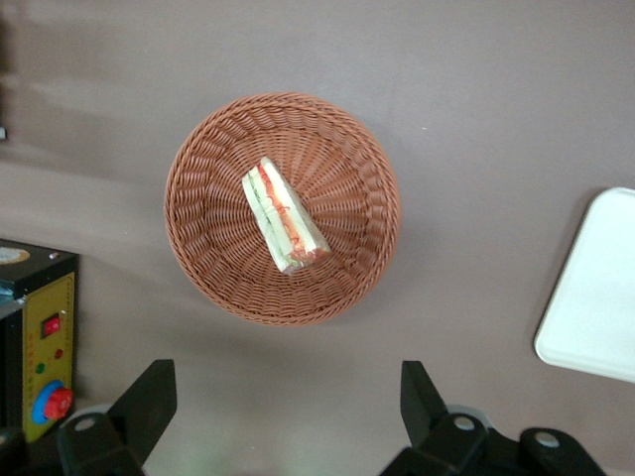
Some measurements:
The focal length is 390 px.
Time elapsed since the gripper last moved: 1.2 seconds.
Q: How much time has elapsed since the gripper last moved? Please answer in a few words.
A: 1.2 seconds.
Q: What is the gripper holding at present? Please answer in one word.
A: Nothing.
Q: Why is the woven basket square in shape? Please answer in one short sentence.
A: The woven basket is not square; it is round.
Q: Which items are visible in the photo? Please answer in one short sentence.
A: A wicker basket containing a wrapped sandwich, a white rounded-corner object, a black and yellow device with a red knob, and black gripper fingers are visible.
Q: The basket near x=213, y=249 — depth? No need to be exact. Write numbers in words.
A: fifty-three centimetres
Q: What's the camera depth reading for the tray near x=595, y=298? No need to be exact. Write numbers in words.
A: fifty-four centimetres
